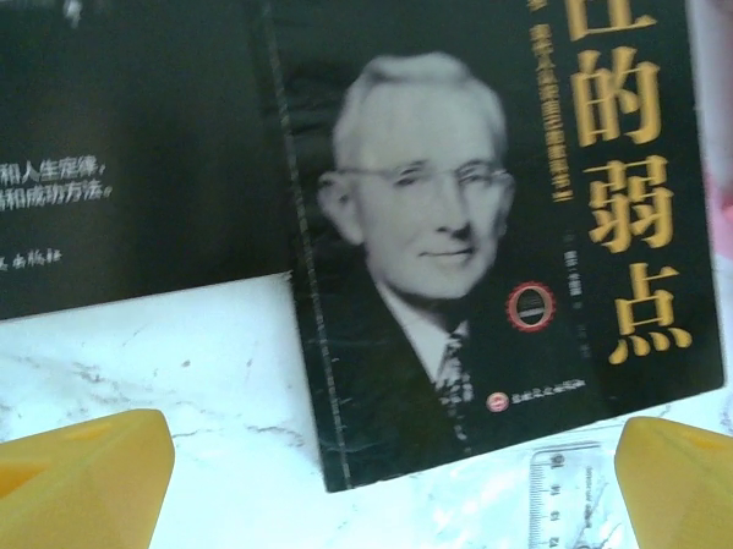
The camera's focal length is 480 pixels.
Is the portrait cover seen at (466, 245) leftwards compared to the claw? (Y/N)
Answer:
N
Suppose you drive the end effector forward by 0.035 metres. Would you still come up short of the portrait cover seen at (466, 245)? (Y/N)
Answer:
Y
